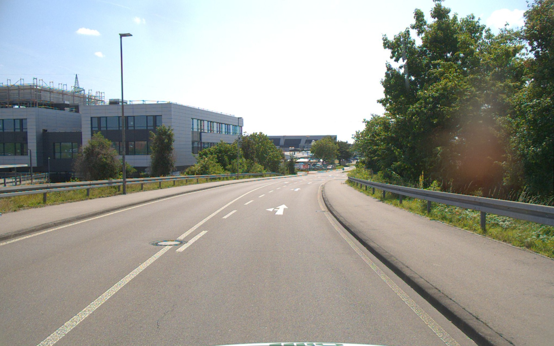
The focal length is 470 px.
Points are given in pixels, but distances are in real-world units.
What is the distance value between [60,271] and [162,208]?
35.7 ft

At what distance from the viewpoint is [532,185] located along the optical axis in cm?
1347

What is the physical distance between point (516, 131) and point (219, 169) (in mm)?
46256

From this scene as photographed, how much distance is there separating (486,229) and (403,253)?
3403mm

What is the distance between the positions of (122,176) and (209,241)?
20.4 meters

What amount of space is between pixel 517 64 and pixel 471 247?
39.2 ft

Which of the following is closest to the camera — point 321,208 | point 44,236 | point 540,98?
point 44,236

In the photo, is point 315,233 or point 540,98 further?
point 540,98

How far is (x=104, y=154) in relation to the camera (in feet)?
102

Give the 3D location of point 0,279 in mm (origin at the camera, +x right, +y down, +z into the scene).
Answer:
(-3866, 1430, 6411)

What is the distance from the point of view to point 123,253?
27.2 feet

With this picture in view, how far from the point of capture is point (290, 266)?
24.4ft

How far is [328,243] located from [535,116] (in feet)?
21.1

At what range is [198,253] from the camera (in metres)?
8.35

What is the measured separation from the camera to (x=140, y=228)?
11798 millimetres

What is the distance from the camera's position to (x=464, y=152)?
19.7 m

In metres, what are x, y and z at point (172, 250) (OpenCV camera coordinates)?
(-2.00, 1.41, 8.56)

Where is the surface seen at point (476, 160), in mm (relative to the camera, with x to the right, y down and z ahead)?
(7679, -369, 18332)

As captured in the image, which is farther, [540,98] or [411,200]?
[411,200]

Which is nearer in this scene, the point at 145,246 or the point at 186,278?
the point at 186,278

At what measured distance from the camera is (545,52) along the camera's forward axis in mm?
12127

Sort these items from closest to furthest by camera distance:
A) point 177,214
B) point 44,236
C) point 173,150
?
point 44,236 → point 177,214 → point 173,150

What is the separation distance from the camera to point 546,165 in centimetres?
1185
